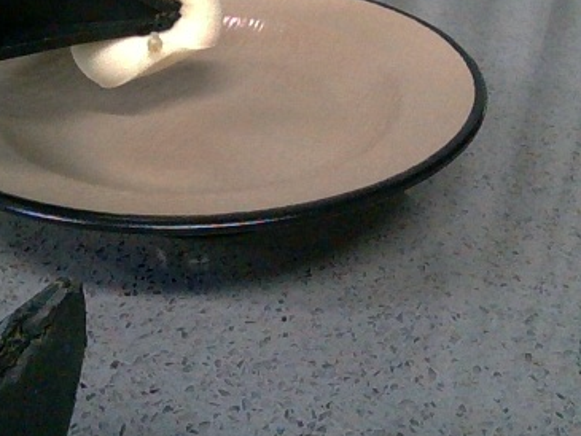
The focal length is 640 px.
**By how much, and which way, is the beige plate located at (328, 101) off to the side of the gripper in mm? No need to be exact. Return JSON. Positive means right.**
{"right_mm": 15}

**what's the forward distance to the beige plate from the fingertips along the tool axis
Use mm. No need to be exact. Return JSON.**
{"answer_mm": 190}

